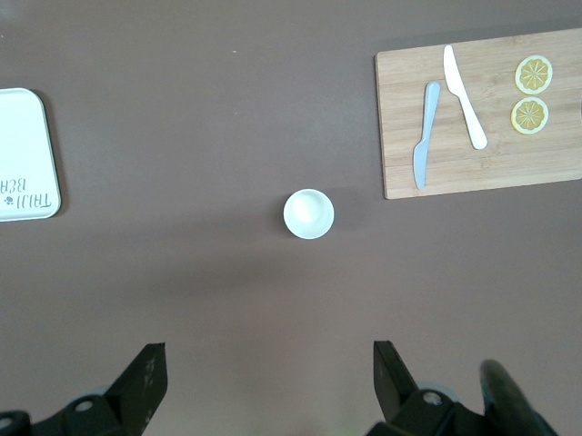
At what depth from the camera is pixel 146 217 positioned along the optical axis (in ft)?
2.038

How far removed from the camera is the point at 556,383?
0.660m

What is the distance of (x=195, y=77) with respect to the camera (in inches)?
22.98

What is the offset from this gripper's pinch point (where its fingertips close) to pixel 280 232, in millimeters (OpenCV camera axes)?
(-11, -36, 459)

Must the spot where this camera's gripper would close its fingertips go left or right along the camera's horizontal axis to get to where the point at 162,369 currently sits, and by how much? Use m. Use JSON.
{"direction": "left", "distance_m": 0.043}

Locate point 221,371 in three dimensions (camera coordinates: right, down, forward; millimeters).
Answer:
(-136, 289, 664)

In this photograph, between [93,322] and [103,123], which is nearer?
[103,123]

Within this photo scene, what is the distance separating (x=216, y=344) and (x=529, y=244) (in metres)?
0.595

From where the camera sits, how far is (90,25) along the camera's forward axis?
0.573 meters

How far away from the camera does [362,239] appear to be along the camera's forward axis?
0.623 metres

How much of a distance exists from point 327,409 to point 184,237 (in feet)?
1.400

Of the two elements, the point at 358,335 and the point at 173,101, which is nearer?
the point at 173,101

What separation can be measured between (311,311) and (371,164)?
28.3 centimetres

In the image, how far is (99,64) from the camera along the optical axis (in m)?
0.582

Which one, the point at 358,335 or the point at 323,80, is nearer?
the point at 323,80

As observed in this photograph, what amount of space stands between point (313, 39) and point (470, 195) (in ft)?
1.232

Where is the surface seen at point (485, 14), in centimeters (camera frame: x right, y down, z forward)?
(31.0, -33.1, 56.3)

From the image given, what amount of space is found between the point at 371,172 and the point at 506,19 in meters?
0.324

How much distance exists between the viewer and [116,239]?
2.060 feet

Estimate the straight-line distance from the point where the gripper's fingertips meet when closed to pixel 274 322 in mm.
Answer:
502

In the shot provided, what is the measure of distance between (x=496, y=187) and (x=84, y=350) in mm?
804

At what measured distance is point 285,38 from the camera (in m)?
0.572

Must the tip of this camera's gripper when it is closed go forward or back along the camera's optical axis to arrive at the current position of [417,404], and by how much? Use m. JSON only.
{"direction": "back", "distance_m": 0.063}

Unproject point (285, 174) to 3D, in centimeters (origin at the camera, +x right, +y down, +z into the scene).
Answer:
(-1.4, -7.7, 60.8)

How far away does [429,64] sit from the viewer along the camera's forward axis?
56.5 cm
